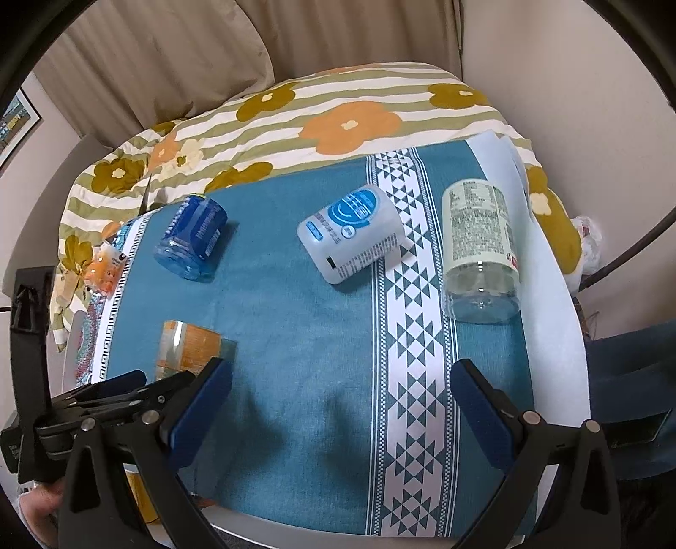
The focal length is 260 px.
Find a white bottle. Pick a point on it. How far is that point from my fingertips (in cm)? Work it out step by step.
Where the fingertips would meet: pixel (340, 359), depth ~ 12.9 cm
White bottle: pixel (350, 233), depth ~ 19.1 cm
Ahead = object depth - fingertip depth = 19.1 - 12.9 = 6.2 cm
Right of the fingertips ~ 0.8 cm
Down from the fingertips ~ -7.7 cm
Distance = sqrt(ahead**2 + right**2 + down**2) = sqrt(6.2**2 + 0.8**2 + (-7.7)**2) = 9.9 cm
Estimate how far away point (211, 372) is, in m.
0.093
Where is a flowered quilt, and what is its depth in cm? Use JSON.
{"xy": [334, 115], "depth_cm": 66.5}
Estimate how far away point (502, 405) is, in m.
0.071
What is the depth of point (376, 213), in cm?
19.1
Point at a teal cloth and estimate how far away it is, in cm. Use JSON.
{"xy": [290, 450], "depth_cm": 18.3}
